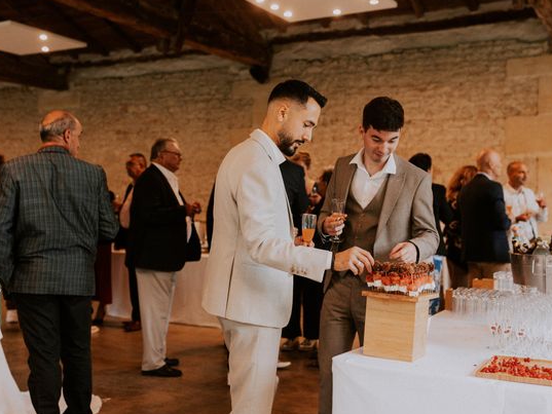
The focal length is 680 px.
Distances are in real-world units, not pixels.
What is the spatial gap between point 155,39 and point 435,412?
10.1 metres

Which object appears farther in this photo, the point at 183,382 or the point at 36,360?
the point at 183,382

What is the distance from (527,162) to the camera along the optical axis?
27.9 ft

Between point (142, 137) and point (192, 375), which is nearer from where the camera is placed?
point (192, 375)

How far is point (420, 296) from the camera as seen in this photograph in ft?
7.16

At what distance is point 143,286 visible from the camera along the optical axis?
5.21 meters

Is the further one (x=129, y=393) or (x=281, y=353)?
(x=281, y=353)

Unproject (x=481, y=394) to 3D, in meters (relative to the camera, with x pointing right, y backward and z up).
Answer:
(0.60, -1.94, -0.55)

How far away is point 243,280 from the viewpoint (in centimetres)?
247

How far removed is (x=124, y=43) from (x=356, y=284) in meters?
9.47

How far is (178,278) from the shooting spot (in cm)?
725

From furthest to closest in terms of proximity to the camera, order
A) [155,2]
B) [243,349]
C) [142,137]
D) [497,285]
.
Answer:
[142,137] > [155,2] > [497,285] > [243,349]

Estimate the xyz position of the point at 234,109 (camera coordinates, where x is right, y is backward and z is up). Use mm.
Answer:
(-656, -10827, 1557)

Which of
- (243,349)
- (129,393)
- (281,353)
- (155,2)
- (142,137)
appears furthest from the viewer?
(142,137)

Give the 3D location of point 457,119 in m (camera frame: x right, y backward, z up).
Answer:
(2.42, -8.99, 1.16)

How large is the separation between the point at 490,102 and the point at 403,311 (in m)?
7.22

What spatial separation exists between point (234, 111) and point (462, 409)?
30.1 feet

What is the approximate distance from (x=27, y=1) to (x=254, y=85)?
11.6 ft

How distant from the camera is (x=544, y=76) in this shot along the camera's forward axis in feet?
27.6

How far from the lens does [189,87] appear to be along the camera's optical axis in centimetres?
1128

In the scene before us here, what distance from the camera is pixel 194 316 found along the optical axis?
7.29 metres

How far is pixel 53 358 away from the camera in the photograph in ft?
11.2

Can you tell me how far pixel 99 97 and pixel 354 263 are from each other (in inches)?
424
